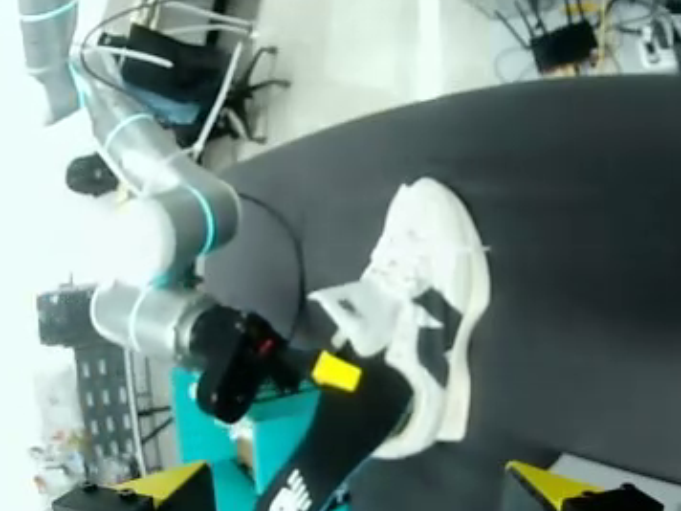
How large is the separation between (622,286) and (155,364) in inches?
133.86

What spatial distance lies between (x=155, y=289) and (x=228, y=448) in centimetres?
56.6

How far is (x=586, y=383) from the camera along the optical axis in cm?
29.9

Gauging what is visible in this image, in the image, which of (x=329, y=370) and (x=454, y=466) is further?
(x=454, y=466)

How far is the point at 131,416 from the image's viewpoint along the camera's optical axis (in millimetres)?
2501

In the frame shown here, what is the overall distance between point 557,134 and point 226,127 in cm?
250.4

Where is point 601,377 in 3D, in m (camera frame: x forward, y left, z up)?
(0.288, -0.229, -0.100)

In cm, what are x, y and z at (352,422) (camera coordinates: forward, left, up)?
(33.6, -1.0, -14.7)

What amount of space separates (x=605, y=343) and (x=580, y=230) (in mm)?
102

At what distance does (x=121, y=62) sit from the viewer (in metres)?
1.66

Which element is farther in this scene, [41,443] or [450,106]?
[41,443]

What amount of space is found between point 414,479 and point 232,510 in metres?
0.41

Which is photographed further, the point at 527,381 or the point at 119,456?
the point at 119,456

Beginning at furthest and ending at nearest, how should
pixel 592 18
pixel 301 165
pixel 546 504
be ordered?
pixel 592 18, pixel 301 165, pixel 546 504

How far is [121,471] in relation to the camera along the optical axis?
103.41 inches

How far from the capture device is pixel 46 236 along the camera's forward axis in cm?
247.6

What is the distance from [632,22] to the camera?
0.71 meters

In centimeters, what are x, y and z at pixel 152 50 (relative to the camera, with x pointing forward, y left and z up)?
(178.0, 99.0, 111.6)

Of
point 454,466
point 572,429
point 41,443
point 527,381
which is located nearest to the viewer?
point 572,429

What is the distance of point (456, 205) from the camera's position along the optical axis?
0.39 meters

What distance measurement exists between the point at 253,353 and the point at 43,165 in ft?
10.19

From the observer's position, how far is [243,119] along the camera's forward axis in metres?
2.37

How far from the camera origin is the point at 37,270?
2.43 m
